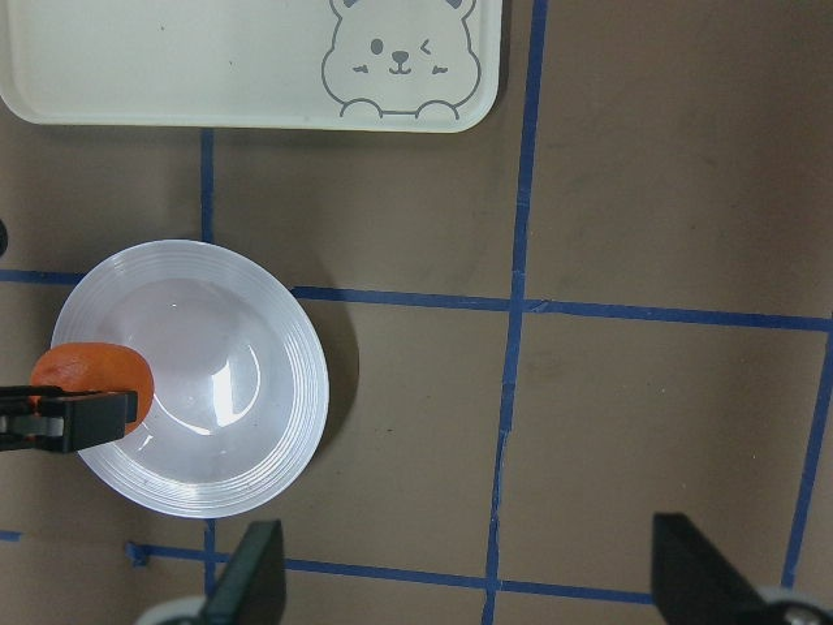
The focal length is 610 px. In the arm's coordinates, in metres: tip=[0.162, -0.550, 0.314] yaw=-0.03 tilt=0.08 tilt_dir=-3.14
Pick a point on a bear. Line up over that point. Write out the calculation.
Bear: pixel (400, 57)
Spot straight below the gripper: (470, 339)
Error right in the picture ≈ -0.048 m
Error up in the picture ≈ 0.210 m
Picture right, in the arm's axes = (cos(yaw), sin(yaw)) = (cos(-0.03), sin(-0.03)) = (1.000, -0.030)
Picture up, in the arm's axes = (-sin(yaw), cos(yaw)) = (0.030, 1.000)
Move = error right * picture right + error up * picture up = -0.048 * (1.000, -0.030) + 0.210 * (0.030, 1.000) = (-0.042, 0.211) m
Goal = tip + move = (0.162, -0.550) + (-0.042, 0.211) = (0.120, -0.339) m
Length of the move = sqrt((-0.042)^2 + 0.211^2) = 0.215 m
Lined up already (within 0.02 m)? 0.215 >= 0.02, so no
